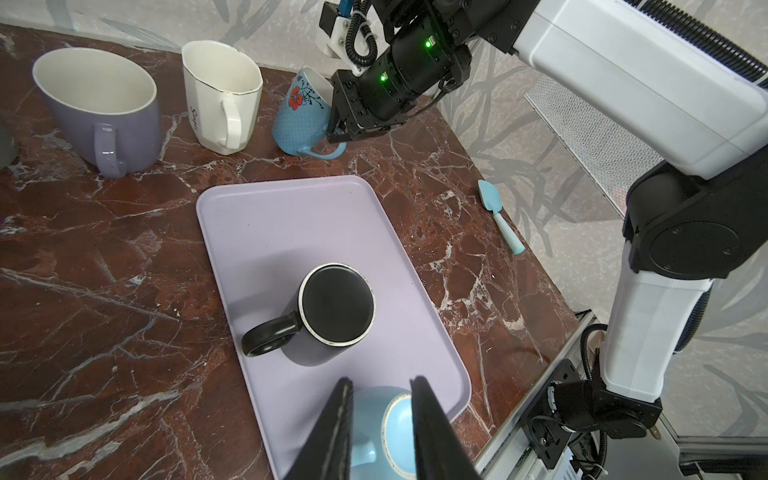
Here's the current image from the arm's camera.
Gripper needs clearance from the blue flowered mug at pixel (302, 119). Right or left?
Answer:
right
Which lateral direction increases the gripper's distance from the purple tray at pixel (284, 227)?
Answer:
right
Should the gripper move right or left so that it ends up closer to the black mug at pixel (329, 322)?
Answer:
left
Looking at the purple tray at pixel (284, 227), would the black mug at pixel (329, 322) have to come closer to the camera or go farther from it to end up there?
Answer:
farther
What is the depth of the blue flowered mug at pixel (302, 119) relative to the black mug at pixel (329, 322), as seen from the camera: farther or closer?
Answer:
farther
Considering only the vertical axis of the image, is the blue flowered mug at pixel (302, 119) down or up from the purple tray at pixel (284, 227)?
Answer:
up
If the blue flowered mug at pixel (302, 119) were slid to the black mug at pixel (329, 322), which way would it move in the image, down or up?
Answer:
down
